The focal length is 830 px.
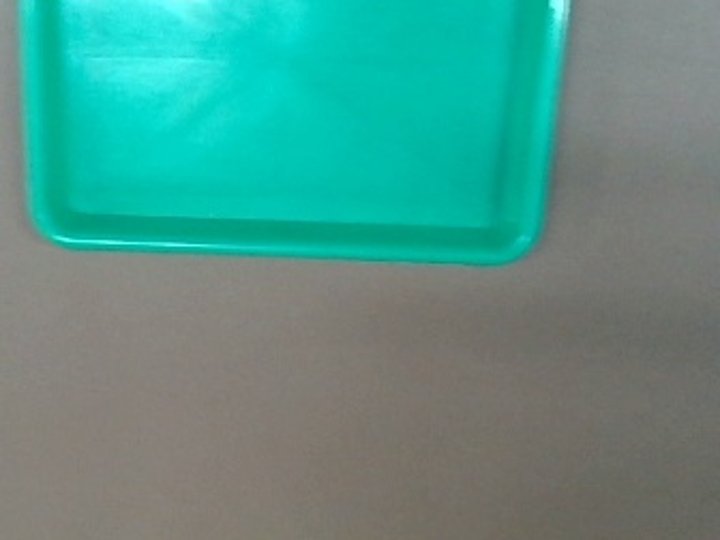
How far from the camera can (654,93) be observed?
1.854 feet

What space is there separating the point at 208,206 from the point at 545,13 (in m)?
0.24

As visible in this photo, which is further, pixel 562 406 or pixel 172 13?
pixel 562 406

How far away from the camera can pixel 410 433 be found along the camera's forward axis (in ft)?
2.03

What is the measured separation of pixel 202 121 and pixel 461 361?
24.7 cm

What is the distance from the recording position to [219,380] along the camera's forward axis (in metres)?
0.60

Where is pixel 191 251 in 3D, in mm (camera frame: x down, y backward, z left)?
(-12, -555, 115)

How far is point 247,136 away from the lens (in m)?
0.55

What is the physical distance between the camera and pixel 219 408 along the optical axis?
603 millimetres

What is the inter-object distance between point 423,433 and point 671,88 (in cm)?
28.6

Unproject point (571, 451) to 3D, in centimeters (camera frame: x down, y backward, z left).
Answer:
(13.3, -62.9, -15.2)

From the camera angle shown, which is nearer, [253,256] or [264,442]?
[253,256]

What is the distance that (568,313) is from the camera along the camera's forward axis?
60.1cm

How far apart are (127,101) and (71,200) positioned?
79mm

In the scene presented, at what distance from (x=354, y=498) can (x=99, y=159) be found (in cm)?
31.3

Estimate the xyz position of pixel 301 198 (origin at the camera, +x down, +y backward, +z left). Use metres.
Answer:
(-0.049, -0.567, 0.041)

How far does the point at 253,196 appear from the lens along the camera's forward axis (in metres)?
0.56

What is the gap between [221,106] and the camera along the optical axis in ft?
1.80

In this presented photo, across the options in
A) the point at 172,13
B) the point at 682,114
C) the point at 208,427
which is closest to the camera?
the point at 172,13

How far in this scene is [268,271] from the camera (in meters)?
0.58

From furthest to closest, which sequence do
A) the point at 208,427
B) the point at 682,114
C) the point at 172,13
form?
the point at 208,427 → the point at 682,114 → the point at 172,13

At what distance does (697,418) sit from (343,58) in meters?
0.36

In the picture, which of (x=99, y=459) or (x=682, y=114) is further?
(x=99, y=459)
